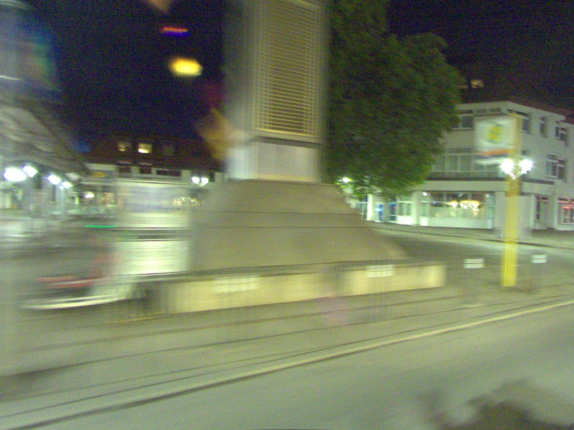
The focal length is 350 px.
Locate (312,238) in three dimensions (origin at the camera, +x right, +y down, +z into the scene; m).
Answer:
(0.48, 0.43, 6.65)

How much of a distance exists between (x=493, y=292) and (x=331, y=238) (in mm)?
3117

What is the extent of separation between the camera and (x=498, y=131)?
7.57 metres

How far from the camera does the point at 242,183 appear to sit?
21.9ft

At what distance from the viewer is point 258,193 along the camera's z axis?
22.0 ft

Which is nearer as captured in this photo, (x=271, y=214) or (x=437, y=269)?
(x=271, y=214)

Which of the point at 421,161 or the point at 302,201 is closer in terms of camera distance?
the point at 302,201

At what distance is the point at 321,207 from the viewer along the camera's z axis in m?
7.17

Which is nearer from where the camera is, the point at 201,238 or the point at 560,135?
the point at 201,238

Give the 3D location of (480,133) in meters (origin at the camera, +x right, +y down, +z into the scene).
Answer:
(4.38, -1.78, 7.93)

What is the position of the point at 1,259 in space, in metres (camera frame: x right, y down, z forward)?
(-6.26, 0.95, 7.84)

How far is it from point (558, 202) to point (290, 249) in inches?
1680

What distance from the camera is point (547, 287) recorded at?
712 cm

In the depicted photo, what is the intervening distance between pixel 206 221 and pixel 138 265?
6.29 ft

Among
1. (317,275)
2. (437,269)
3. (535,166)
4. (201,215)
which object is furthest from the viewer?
(535,166)

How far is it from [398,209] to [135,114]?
119 ft

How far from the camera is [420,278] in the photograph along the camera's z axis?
6.95 m

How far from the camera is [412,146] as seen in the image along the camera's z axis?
21233 millimetres

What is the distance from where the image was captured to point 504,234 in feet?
24.4

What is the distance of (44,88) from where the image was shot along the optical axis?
3097 millimetres

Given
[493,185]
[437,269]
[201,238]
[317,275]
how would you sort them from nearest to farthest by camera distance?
[201,238] < [317,275] < [437,269] < [493,185]

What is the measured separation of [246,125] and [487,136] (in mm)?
5288

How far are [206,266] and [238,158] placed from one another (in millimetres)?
3414
